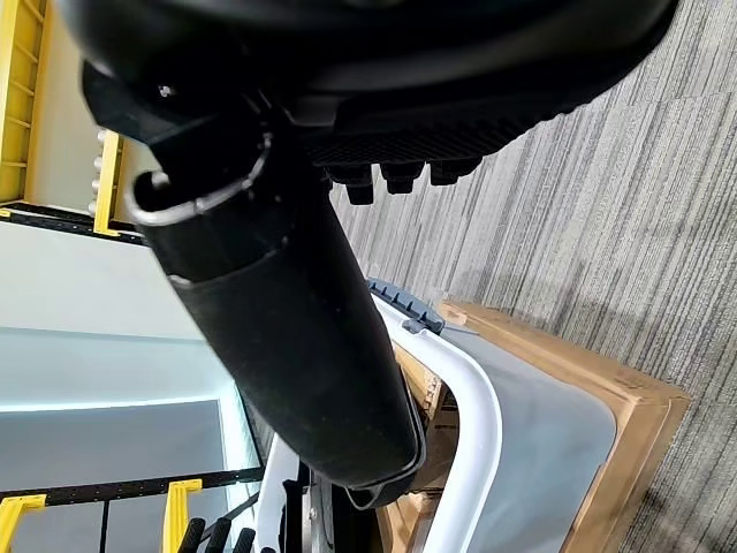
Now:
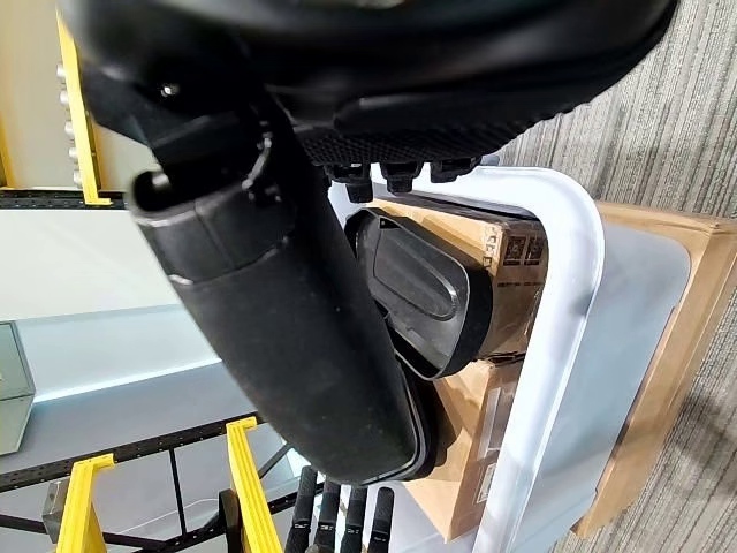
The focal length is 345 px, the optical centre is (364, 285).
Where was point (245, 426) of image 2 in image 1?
[189, 489]
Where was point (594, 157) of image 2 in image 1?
[556, 296]
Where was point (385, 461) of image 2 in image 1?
on the gripper
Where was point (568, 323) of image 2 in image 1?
[473, 494]
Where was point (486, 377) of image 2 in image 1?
[418, 508]
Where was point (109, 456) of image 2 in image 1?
[42, 497]
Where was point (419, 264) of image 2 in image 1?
hidden
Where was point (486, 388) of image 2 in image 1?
[417, 519]
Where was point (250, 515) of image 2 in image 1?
out of view
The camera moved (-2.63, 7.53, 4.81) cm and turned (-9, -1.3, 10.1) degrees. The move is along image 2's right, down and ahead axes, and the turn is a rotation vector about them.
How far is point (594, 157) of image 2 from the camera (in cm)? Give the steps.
Match in image 1: (556, 296)
Lens distortion: small
Corrected for the turn = (556, 296) rotated by (9, 1.3, -10.1) degrees = (563, 206)
Shift in y = 206 − 157 = 49 px
Pixels from centre = 206 − 285 = -79 px
Depth = (focal length × move down − pixels from centre × move ahead) / shift = (345 × 7.53 − (-79) × 4.81) / 49 = (2597.85 − (-379.99)) / 49 = 2977.84 / 49 = 60.8 cm
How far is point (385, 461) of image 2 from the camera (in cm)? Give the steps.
Match in image 1: it moves with the camera, so can't triangulate
Depth by eye ≈ 8.3 cm
